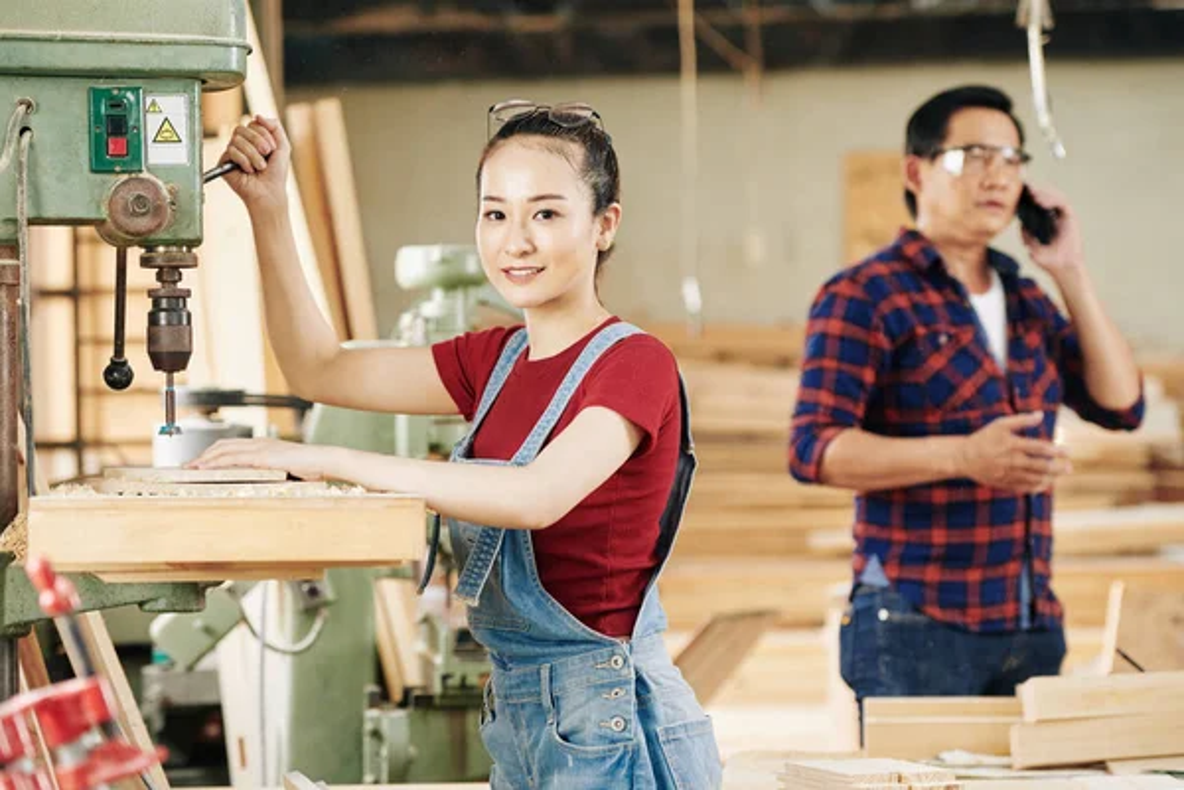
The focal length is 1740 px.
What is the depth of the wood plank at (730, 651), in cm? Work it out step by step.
Opposite edges: (775, 612), (699, 702)
True size ≈ 30.7 cm
Size in the image = √((775 - 699)² + (702 - 612)²) = 118 px
Distance from the camera = focal length · true size / size in the image = 1740 · 30.7 / 118 = 452.7 cm
